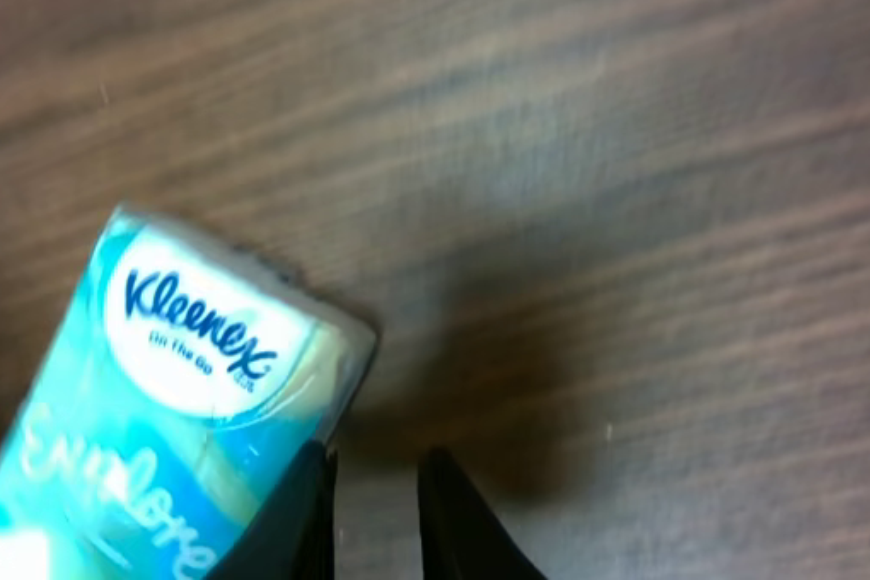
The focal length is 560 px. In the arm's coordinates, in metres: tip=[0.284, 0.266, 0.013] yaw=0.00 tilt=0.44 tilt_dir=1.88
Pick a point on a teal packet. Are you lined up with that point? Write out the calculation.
Teal packet: pixel (205, 365)
Where the gripper would land: (406, 436)
Gap right in the image ≈ -0.030 m
Gap up in the image ≈ 0.018 m
Image right, in the arm's axes = (cos(yaw), sin(yaw)) = (cos(0.00), sin(0.00)) = (1.000, 0.000)
Image up, in the arm's axes = (-sin(yaw), cos(yaw)) = (0.000, 1.000)
Move = gap right × image right + gap up × image up = -0.030 × (1.000, 0.000) + 0.018 × (0.000, 1.000) = (-0.030, 0.018) m
New position = tip + move = (0.284, 0.266) + (-0.030, 0.018) = (0.254, 0.284) m
Distance to move = √((-0.030)² + 0.018²) = 0.035 m
Lined up (within 0.02 m)? 0.035 ≥ 0.02, so no
